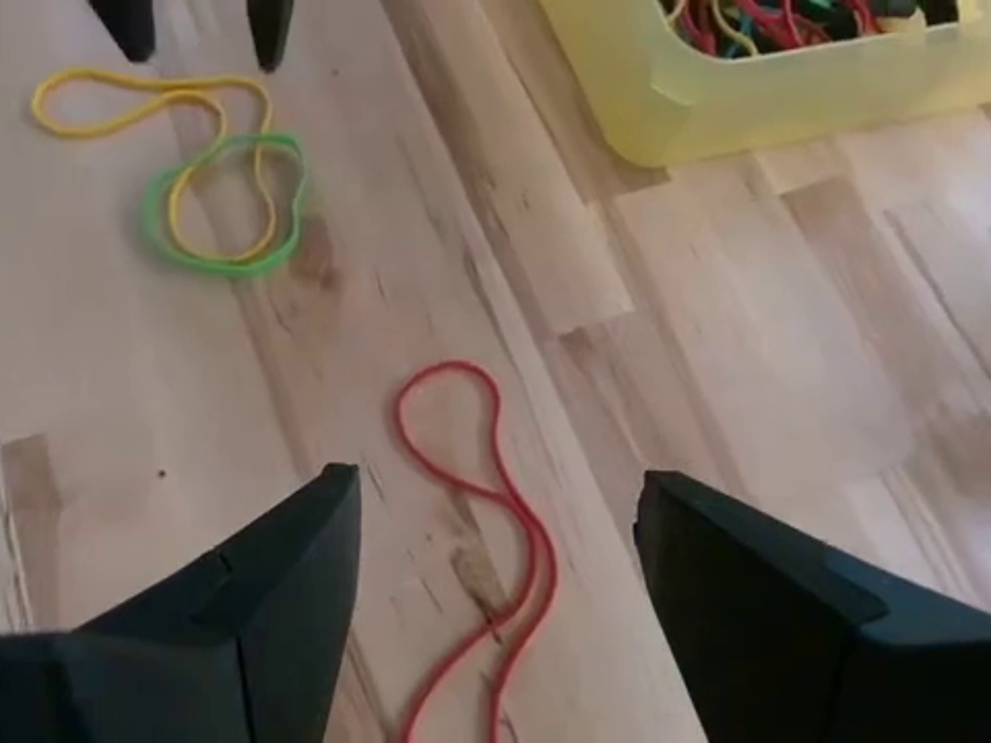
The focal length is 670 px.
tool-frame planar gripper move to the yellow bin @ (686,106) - right 7.4 cm / up 6.1 cm
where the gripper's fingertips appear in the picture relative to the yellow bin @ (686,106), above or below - below
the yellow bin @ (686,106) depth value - 23.3 cm
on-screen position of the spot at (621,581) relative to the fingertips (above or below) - below
